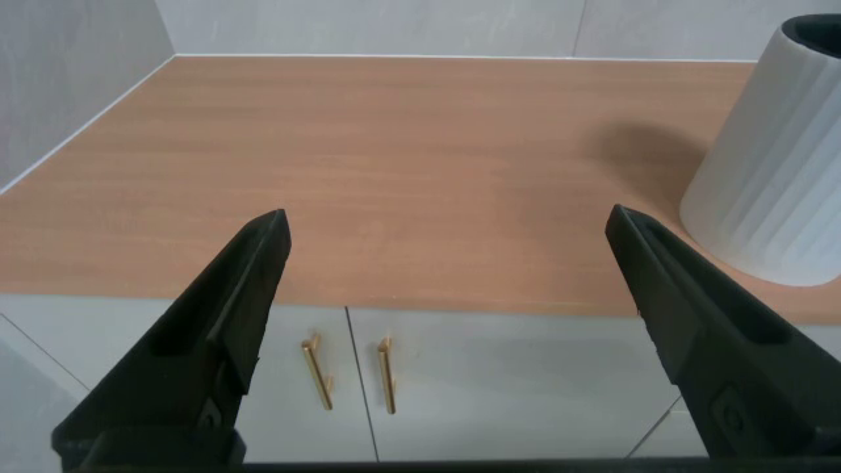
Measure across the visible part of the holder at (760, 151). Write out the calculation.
Real span ≈ 20.9 cm
Edge pixels: (760, 58), (760, 277)
Apparent span = 277 - 58 = 219 px
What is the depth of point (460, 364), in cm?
51.5
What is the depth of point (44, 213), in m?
0.502
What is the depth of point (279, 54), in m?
0.875
